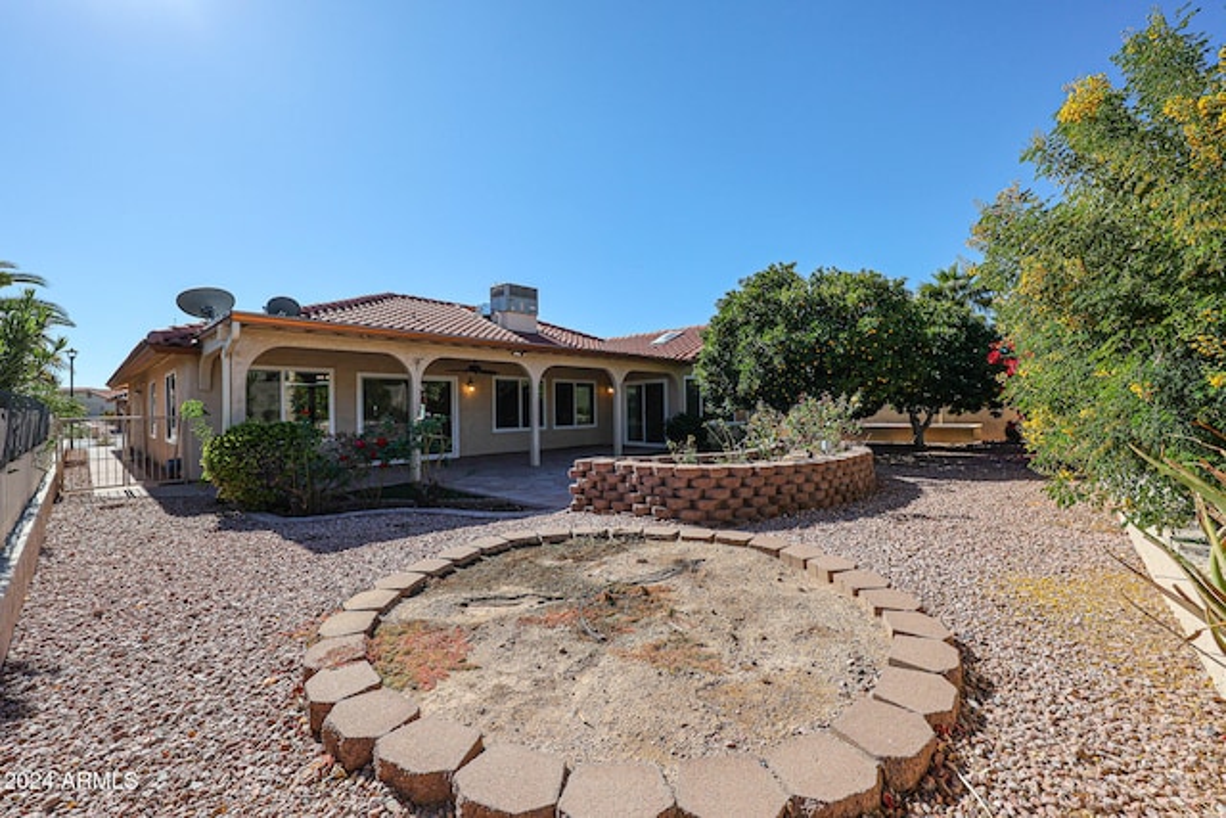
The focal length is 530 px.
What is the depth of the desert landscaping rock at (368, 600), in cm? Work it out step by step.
Edges: (347, 599), (398, 601)
True size ≈ 32.8 cm
Size in the image = sqrt((398 - 347)^2 + (601 - 599)^2) = 51 px
Depth = focal length * true size / size in the image = 530 * 32.8 / 51 = 340.9 cm
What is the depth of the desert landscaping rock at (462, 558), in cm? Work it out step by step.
Edges: (437, 557), (477, 548)
True size ≈ 34.9 cm
Size in the image = sqrt((477 - 437)^2 + (557 - 548)^2) = 41 px
Depth = focal length * true size / size in the image = 530 * 34.9 / 41 = 451.1 cm
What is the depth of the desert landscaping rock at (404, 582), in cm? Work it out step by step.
Edges: (376, 582), (425, 586)
True size ≈ 35.3 cm
Size in the image = sqrt((425 - 376)^2 + (586 - 582)^2) = 49 px
Depth = focal length * true size / size in the image = 530 * 35.3 / 49 = 381.8 cm
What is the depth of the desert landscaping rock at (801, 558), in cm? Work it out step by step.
Edges: (785, 547), (821, 556)
True size ≈ 29.4 cm
Size in the image = sqrt((821 - 785)^2 + (556 - 547)^2) = 37 px
Depth = focal length * true size / size in the image = 530 * 29.4 / 37 = 421.1 cm
